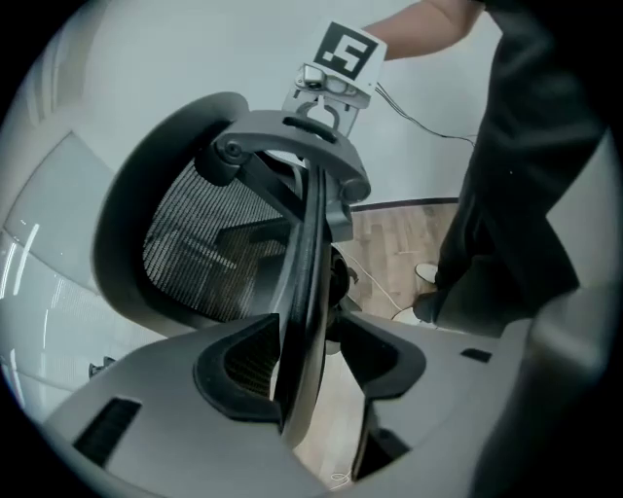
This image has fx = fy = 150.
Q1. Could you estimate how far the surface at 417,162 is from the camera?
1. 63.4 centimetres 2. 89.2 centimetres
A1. 2

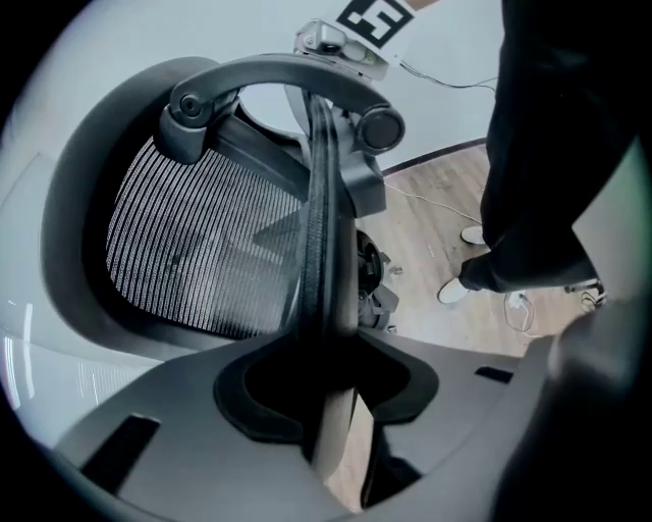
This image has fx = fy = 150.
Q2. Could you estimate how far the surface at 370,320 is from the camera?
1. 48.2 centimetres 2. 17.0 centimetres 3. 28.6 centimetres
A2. 1

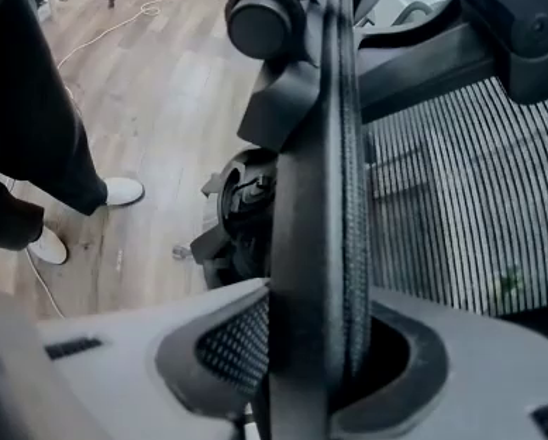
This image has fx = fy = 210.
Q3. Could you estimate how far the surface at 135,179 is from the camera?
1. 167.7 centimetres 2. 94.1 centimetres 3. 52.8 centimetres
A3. 2

